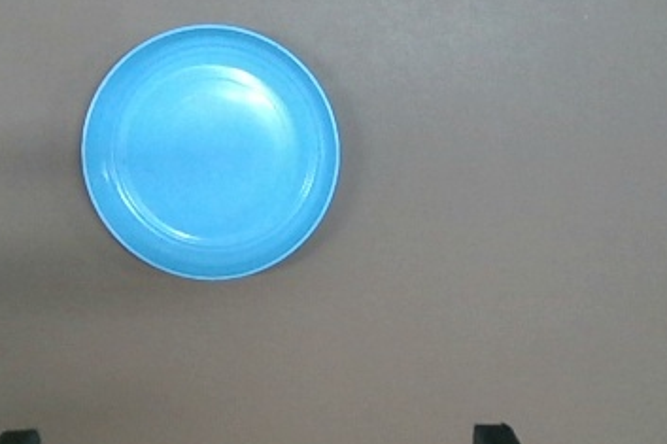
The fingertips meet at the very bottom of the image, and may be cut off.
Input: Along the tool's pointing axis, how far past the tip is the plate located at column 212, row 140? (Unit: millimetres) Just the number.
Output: 413
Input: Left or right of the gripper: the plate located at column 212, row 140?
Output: left
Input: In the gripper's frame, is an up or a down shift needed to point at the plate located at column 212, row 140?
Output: up
